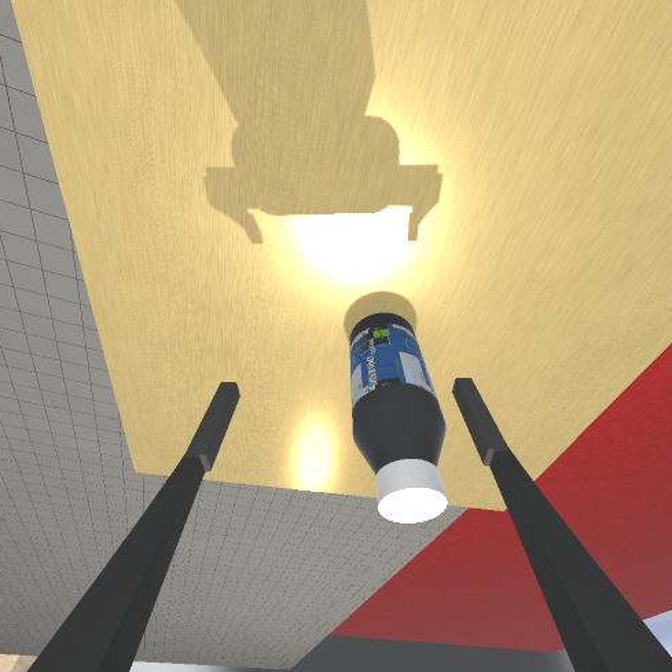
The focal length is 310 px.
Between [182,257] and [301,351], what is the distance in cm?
10.5

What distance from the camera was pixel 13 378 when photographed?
0.875 ft

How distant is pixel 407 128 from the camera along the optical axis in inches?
6.14

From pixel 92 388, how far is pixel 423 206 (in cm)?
30.1

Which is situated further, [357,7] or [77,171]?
[77,171]

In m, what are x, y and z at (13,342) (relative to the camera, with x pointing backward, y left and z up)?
(-0.245, 0.246, -0.005)

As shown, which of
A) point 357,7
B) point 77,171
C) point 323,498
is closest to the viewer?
point 357,7

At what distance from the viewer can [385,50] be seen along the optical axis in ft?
0.45

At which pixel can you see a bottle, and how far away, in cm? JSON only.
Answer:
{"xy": [396, 418], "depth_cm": 14.9}

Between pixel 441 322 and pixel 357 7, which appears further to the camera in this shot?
pixel 441 322

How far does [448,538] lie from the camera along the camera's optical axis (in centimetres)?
221.4

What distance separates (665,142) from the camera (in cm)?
15.5

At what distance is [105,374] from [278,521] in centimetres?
27.7

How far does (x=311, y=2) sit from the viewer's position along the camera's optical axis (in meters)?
0.13

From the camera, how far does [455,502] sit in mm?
374

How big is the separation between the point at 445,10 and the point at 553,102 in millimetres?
69

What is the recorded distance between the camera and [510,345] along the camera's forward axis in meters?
0.24

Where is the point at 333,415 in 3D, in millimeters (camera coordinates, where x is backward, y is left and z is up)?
(-287, 2, -73)
